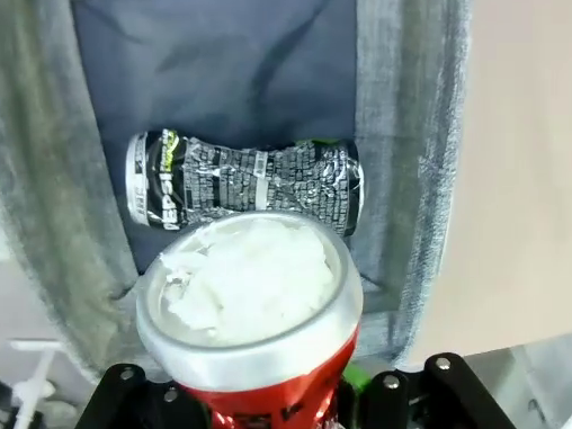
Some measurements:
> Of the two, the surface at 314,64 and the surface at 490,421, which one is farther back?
The surface at 314,64.
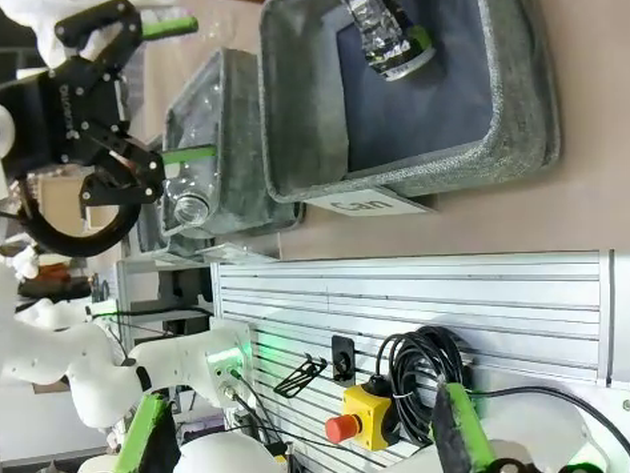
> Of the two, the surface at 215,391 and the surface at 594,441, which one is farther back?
The surface at 215,391.
